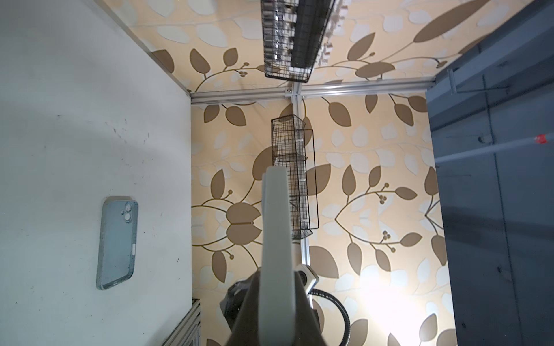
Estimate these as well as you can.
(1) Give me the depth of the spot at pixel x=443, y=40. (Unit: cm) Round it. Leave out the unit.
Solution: 56
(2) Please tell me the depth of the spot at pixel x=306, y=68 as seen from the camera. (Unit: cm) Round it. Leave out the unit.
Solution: 36
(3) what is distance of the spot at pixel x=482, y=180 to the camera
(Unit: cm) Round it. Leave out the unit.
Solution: 237
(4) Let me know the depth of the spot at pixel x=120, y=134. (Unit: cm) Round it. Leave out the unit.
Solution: 40
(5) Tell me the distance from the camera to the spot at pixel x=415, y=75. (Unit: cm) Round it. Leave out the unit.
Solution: 73
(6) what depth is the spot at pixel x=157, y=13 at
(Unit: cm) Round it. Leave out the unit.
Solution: 43
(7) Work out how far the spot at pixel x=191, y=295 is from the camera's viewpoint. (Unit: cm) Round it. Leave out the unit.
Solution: 72
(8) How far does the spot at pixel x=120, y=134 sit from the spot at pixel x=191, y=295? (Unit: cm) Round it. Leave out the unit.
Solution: 60
